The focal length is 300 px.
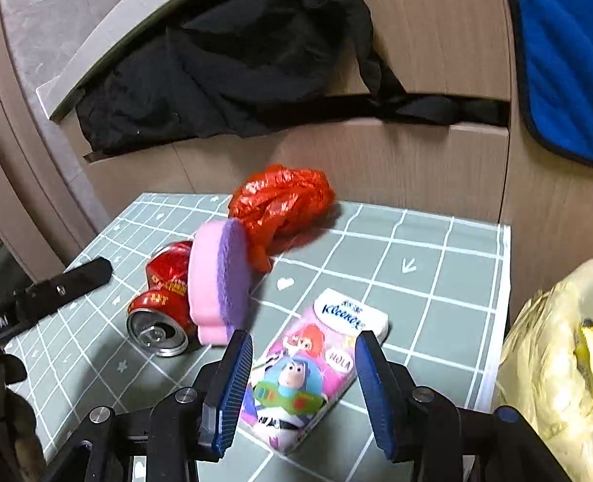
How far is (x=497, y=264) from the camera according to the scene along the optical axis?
20.2 centimetres

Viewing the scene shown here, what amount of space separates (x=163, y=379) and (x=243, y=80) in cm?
29.3

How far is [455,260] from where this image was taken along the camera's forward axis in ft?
0.722

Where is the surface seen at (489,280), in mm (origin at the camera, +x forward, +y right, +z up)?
(195, 149, -28)

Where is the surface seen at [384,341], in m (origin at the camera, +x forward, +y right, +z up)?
(0.191, 0.061, -0.068)

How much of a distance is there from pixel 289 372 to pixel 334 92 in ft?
0.772

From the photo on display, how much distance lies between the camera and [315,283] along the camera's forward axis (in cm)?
24.8

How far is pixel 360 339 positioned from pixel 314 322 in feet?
0.268

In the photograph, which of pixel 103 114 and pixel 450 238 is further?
pixel 103 114

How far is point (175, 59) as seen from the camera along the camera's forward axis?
0.904 feet

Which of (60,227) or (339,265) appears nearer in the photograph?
(339,265)

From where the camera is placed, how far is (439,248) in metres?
0.235

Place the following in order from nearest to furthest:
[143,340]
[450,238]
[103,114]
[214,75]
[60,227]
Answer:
[143,340] → [450,238] → [214,75] → [103,114] → [60,227]

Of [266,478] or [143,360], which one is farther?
[143,360]

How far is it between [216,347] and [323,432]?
0.362 feet

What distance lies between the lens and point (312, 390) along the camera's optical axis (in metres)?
0.153

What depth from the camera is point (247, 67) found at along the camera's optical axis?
268 mm

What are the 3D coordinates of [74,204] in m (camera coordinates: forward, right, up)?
(0.684, -0.638, 0.117)

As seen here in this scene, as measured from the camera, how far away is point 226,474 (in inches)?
5.48

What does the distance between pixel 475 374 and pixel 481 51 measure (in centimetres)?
23.2

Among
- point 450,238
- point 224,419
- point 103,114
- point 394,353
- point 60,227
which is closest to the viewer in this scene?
point 224,419

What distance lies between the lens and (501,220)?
0.237 meters

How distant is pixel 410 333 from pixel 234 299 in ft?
0.433
